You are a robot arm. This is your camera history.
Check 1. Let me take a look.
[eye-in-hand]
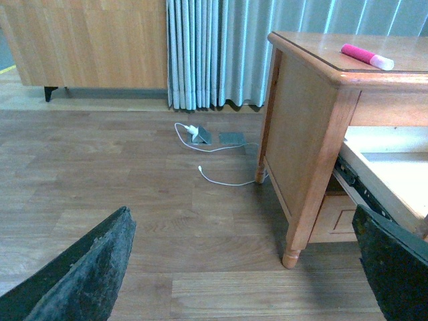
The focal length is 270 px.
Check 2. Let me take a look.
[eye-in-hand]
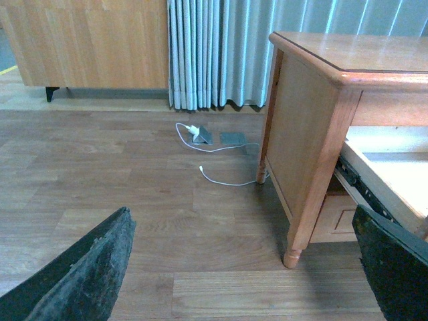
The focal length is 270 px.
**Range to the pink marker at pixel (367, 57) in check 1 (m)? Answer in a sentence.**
The pink marker at pixel (367, 57) in check 1 lies at roughly 0.421 metres from the camera.

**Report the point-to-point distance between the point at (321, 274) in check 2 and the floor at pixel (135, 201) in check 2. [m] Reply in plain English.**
Straight-line distance, the point at (321, 274) in check 2 to the floor at pixel (135, 201) in check 2: 0.598 metres.

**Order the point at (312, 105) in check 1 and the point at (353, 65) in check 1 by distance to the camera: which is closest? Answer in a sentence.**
The point at (312, 105) in check 1 and the point at (353, 65) in check 1 differ in depth, and the closer of them is the point at (353, 65) in check 1.

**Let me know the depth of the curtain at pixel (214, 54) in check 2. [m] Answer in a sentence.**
Relative to the camera, the curtain at pixel (214, 54) in check 2 sits at a depth of 1.323 metres.

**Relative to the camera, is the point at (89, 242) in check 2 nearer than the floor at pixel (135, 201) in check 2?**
yes

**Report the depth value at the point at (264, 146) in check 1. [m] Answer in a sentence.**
The range from the camera to the point at (264, 146) in check 1 is 0.885 metres.

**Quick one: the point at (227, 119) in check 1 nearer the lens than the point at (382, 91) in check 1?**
no

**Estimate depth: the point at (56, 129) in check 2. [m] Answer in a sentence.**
The point at (56, 129) in check 2 appears at a camera distance of 1.256 metres.

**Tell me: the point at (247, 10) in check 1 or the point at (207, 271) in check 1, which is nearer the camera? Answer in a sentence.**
Of the point at (247, 10) in check 1 and the point at (207, 271) in check 1, the camera is closer to the point at (207, 271) in check 1.

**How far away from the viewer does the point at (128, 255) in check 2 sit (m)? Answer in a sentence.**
By my estimate, the point at (128, 255) in check 2 is 0.099 metres from the camera.

